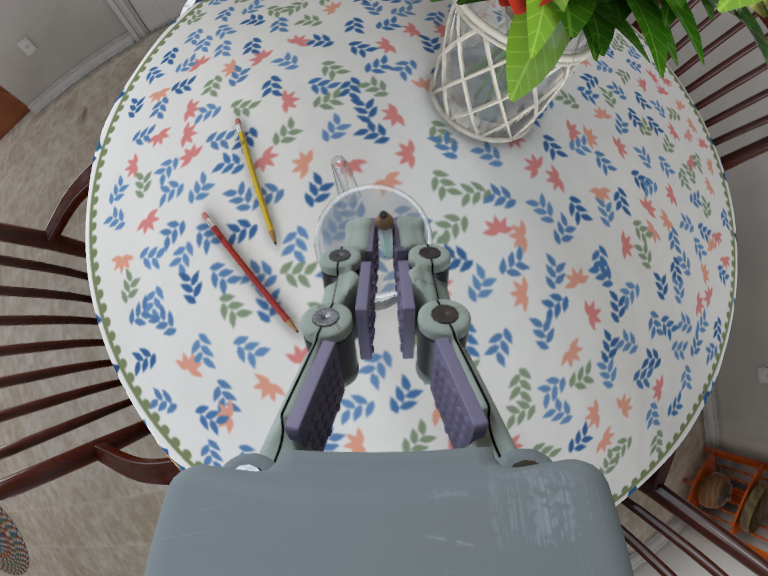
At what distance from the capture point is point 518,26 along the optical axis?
0.458ft

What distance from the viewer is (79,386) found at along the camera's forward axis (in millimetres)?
1019

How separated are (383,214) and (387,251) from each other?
0.335 feet

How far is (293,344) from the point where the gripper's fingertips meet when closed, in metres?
0.237

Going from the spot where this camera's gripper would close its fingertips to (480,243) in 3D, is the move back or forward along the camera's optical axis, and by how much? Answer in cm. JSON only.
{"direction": "forward", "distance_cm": 22.8}

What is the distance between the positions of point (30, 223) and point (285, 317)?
184.8 centimetres

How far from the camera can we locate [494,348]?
13.99 inches

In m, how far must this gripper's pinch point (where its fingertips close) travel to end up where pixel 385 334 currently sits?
0.220

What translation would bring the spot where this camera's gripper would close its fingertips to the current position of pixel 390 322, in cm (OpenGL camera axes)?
(0.6, -4.6, -21.4)

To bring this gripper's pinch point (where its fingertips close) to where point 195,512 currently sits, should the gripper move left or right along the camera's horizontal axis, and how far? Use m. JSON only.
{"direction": "left", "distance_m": 0.029}

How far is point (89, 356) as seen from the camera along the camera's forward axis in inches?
40.85

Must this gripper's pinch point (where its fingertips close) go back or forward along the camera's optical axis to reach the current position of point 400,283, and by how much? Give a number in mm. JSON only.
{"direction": "back", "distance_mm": 30}

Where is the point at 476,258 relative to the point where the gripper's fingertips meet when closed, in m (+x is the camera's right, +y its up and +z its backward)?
(0.099, 0.021, -0.226)

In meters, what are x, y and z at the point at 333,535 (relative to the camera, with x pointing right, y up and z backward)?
(-0.007, -0.034, -0.039)

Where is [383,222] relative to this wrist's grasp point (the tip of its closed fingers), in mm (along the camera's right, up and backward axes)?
(-1, 14, 10)

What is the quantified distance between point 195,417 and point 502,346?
0.346 m

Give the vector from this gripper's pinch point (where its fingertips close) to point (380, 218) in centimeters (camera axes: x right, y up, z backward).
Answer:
(-0.2, 1.5, 1.3)

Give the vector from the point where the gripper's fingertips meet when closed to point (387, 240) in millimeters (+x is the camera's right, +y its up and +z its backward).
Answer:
(1, 13, -33)

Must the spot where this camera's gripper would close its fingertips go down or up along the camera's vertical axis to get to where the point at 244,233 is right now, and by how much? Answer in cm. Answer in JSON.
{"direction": "up", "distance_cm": 4.9}

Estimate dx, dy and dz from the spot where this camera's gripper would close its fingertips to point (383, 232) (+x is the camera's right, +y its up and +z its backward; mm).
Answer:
(-1, 12, -6)
